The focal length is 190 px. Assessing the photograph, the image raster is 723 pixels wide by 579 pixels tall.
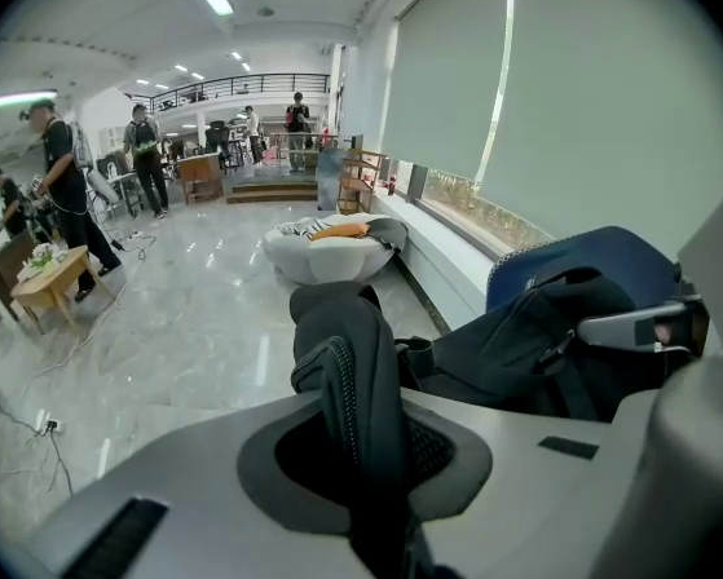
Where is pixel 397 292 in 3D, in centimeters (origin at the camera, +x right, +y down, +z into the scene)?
(23.4, 2.1, 124.6)

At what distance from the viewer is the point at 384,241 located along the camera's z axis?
967mm

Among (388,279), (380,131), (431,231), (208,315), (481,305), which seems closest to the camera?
(481,305)

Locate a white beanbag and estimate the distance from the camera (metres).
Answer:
(327, 246), 0.907 metres

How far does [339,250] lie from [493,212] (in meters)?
0.95

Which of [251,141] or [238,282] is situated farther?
[251,141]

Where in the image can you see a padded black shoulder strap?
(347, 376)

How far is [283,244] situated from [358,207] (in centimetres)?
156.0

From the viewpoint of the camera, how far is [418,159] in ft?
4.50

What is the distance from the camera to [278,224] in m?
1.94

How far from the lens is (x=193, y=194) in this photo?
2449 millimetres

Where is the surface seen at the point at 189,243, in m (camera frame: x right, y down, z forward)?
(-1.654, -0.451, 1.478)

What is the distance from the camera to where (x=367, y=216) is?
1.47 meters

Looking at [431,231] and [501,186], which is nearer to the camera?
[501,186]

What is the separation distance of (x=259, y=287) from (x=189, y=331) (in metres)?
0.48

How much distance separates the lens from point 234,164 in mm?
3897

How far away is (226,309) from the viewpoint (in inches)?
37.88

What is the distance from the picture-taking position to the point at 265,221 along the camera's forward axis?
1980mm

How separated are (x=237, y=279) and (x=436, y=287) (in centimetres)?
124.8
